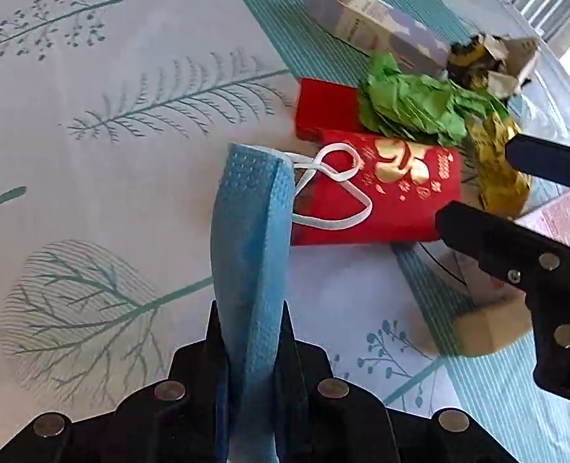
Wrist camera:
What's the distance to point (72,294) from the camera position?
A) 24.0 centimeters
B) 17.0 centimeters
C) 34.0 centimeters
B)
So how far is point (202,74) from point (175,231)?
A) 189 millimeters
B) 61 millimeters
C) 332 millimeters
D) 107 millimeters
D)
